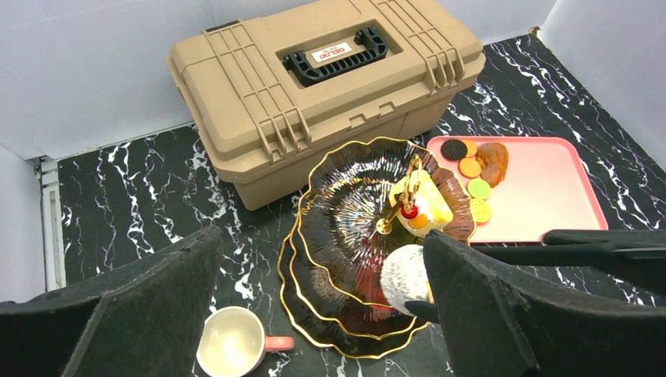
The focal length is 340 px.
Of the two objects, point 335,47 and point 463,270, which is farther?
point 335,47

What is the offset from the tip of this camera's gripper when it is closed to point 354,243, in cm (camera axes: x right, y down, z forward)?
(2.8, 3.0, 16.5)

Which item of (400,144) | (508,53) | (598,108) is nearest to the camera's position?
(400,144)

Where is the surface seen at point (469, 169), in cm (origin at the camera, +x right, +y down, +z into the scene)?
(27.2, -4.3, 64.6)

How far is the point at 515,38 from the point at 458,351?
0.947 metres

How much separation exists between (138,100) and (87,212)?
21.5 cm

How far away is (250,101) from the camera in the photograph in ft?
1.412

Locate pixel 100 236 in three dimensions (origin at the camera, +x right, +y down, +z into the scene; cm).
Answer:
(-37.7, 7.5, 56.1)

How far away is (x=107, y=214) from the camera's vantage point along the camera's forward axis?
0.580 meters

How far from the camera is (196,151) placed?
64.6 centimetres

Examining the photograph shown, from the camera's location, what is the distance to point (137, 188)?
60.6 cm

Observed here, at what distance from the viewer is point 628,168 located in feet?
2.215

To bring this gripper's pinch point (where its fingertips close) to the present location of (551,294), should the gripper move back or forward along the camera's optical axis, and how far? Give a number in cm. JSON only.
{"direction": "back", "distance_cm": 7.3}

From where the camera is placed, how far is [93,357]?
68 millimetres

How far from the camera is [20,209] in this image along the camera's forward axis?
561mm

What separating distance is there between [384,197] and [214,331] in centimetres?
27.3

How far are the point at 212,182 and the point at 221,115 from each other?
22.7 cm

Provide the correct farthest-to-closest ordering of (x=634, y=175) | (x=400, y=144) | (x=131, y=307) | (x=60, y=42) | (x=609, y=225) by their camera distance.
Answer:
(x=634, y=175), (x=609, y=225), (x=60, y=42), (x=400, y=144), (x=131, y=307)

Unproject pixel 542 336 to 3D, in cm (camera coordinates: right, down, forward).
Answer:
(4.4, 3.0, 6.9)

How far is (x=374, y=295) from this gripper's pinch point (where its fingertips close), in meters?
0.173

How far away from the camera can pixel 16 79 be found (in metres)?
0.501

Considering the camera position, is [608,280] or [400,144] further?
[608,280]

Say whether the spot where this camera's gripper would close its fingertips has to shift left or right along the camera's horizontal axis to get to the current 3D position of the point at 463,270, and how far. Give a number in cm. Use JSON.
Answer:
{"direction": "right", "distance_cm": 4.5}

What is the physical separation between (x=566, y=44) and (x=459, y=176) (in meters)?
0.502

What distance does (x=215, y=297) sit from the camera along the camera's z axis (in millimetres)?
528

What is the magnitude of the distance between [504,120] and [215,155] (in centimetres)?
60.3

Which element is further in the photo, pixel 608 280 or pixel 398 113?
pixel 608 280
